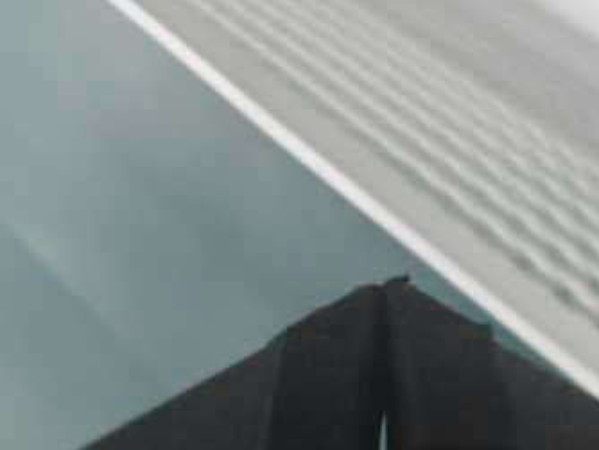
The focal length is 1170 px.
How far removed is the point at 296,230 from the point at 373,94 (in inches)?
4.64

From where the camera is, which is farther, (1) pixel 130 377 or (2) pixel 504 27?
(1) pixel 130 377

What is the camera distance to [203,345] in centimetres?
49.9

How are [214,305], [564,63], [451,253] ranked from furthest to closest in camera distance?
1. [214,305]
2. [564,63]
3. [451,253]

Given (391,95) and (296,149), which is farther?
(391,95)

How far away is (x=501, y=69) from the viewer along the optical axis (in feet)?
1.36

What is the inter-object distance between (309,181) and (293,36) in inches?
3.74

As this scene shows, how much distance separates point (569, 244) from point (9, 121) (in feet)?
1.13

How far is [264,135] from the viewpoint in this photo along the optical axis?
47.8 centimetres

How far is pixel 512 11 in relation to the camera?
41.4 cm

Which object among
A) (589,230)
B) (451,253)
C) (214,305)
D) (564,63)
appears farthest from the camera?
(214,305)

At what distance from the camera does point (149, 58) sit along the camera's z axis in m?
0.52

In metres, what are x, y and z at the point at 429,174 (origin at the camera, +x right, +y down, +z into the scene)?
(0.037, -0.014, 0.330)

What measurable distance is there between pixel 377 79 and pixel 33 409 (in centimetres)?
29.5

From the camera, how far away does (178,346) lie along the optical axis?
1.669 feet

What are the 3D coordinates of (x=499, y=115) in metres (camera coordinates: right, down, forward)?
(0.069, -0.038, 0.403)

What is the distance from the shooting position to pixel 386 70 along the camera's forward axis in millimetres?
379

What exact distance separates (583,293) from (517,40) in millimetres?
139

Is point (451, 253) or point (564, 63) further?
point (564, 63)

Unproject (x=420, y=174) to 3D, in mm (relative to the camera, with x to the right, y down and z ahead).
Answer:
(34, -14, 328)

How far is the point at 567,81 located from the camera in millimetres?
400

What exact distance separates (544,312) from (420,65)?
5.93 inches

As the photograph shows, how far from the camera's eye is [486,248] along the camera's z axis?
298 millimetres
